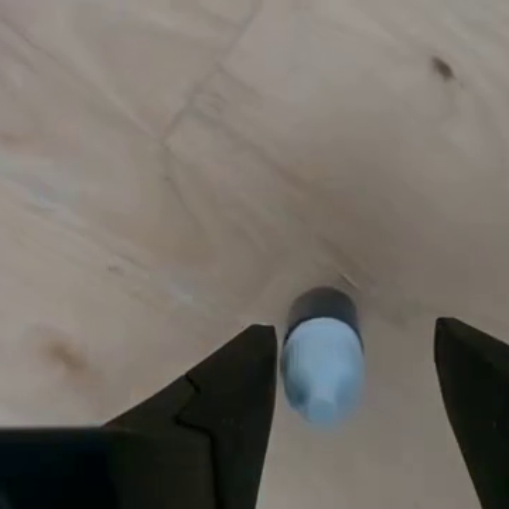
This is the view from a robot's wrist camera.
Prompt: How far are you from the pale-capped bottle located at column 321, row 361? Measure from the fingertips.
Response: The gap is 0.020 m.

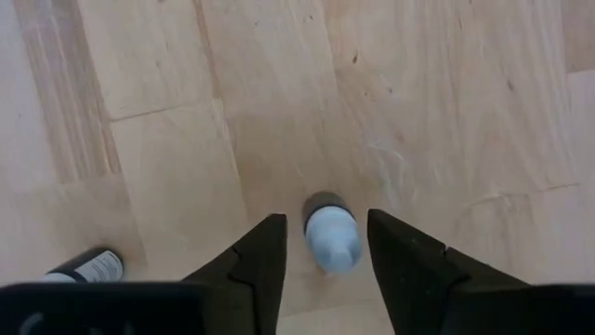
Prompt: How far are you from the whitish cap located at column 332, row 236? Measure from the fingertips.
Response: The gap is 0.019 m.

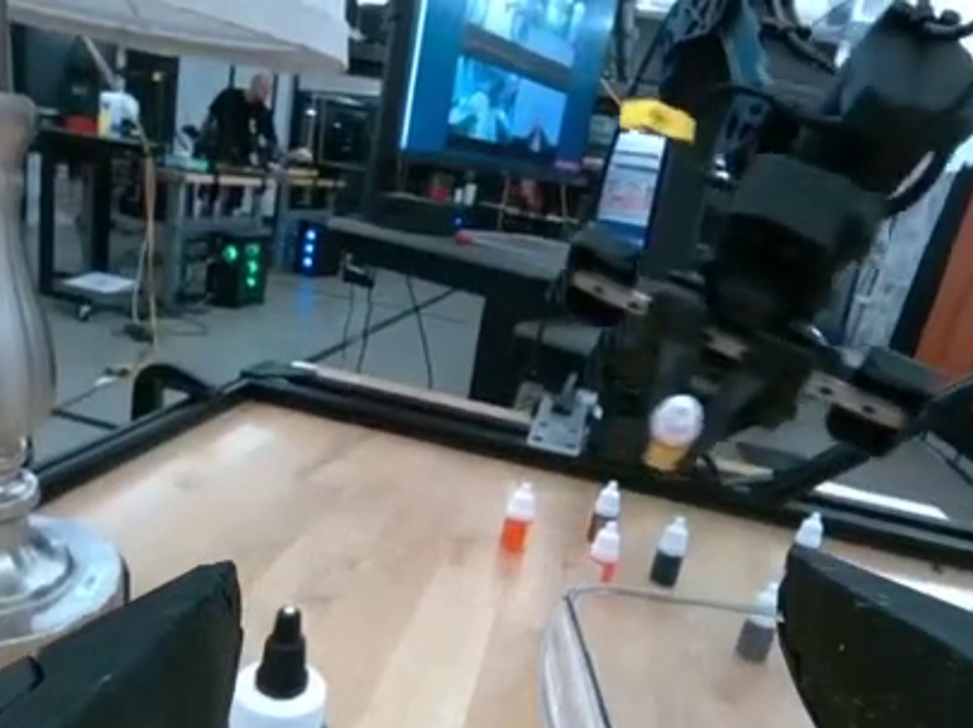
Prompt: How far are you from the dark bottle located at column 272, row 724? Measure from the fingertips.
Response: The gap is 0.139 m.

